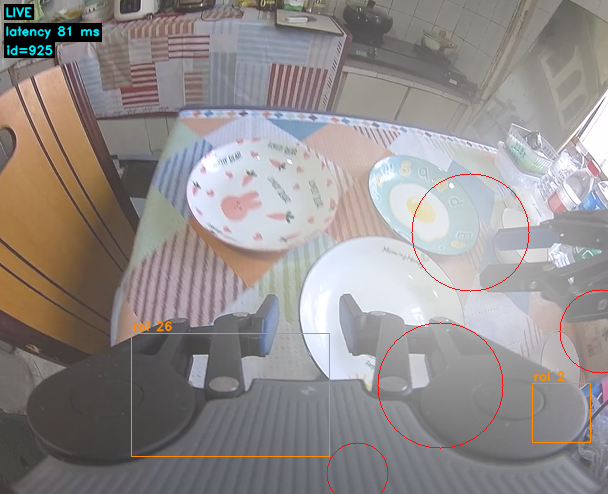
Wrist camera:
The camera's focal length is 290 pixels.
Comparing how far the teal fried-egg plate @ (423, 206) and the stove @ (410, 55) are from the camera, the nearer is the teal fried-egg plate.
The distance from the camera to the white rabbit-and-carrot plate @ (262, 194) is 38.5 centimetres.
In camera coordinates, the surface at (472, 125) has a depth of 107.7 centimetres.
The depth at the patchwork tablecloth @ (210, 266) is 32.5 centimetres.
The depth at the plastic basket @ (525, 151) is 46.1 centimetres.
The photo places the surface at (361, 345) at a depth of 10.4 centimetres.
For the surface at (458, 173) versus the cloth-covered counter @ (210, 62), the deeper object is the cloth-covered counter @ (210, 62).
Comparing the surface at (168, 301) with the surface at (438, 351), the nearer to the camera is the surface at (438, 351).
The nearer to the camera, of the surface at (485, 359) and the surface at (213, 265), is the surface at (485, 359).
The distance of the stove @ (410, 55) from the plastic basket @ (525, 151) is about 98.5 centimetres.
